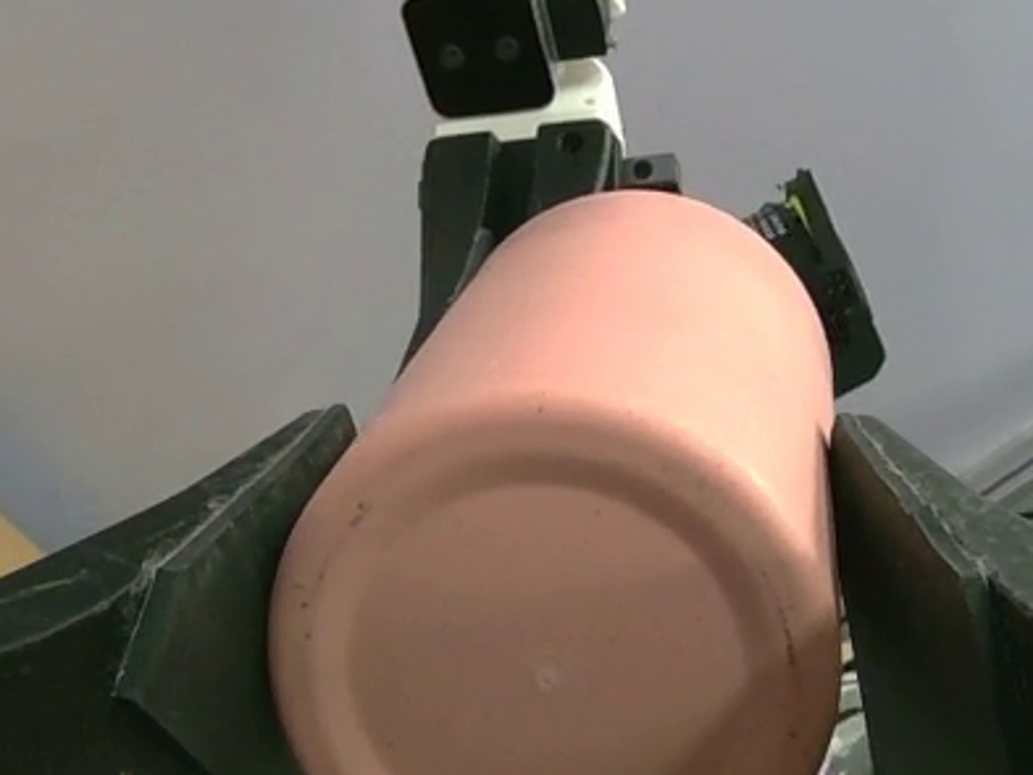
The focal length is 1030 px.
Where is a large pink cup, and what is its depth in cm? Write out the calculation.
Location: (558, 634)
Endpoints: (285, 558), (831, 558)
Apparent size = 831 - 285 = 546 px
Actual size ≈ 6.0 cm
Depth = focal length * actual size / apparent size = 1030 * 6.0 / 546 = 11.3 cm
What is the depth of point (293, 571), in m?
0.111
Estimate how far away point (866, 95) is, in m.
0.653
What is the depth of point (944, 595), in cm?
9.7
